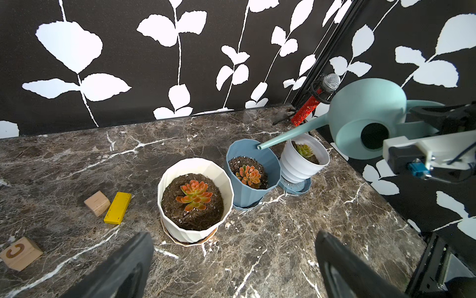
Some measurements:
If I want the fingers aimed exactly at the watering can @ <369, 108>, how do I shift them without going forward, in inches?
right by 10; up by 0
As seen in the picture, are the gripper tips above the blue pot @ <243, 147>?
no
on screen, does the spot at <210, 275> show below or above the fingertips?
below
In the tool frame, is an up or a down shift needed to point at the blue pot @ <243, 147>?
down
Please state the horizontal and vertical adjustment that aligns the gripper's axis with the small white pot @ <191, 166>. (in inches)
left by 4; down by 4
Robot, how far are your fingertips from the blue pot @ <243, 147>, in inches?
14
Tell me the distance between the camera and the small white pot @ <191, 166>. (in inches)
14
